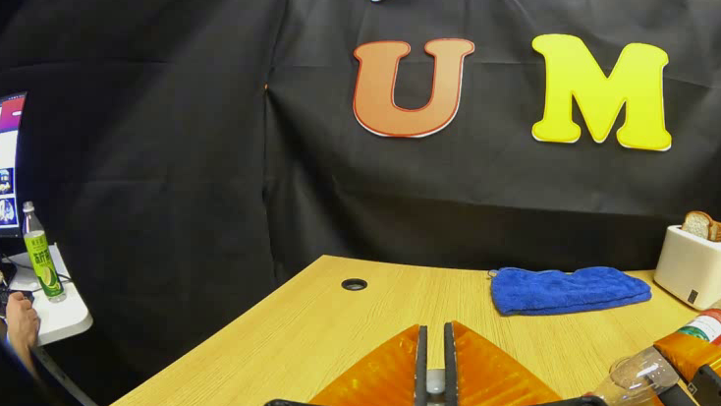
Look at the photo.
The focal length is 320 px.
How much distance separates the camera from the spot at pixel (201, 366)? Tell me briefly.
About 0.320 meters.

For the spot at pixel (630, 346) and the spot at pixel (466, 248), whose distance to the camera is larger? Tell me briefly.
The spot at pixel (466, 248) is further away.

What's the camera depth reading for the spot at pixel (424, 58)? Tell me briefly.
Its depth is about 0.680 meters.

